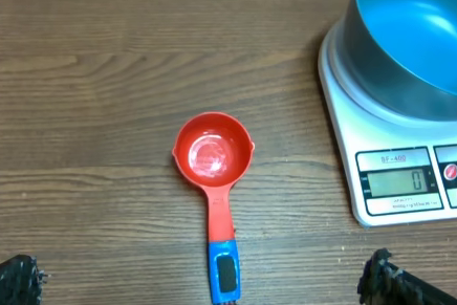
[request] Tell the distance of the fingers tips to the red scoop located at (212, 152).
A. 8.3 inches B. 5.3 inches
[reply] A
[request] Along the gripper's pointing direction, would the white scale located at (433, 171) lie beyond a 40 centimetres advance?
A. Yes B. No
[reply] B
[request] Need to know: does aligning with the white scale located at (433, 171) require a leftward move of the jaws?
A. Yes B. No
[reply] B
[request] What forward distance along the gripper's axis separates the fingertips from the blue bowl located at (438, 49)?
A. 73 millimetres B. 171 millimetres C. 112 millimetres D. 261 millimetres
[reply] D
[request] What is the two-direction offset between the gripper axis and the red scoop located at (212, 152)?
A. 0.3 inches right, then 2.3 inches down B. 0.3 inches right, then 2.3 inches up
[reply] A
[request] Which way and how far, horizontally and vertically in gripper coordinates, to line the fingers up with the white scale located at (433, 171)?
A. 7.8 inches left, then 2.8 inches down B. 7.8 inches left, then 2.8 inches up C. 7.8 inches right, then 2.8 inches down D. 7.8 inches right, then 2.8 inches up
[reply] C
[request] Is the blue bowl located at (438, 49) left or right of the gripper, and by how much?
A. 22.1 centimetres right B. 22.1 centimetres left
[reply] A
